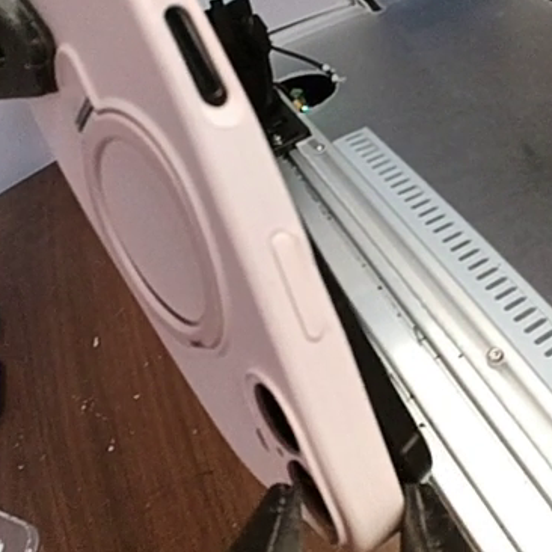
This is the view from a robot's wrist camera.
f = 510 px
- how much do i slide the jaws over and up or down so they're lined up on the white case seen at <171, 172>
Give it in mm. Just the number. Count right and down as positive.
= -31, -64
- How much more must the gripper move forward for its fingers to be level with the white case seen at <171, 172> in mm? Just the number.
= 16
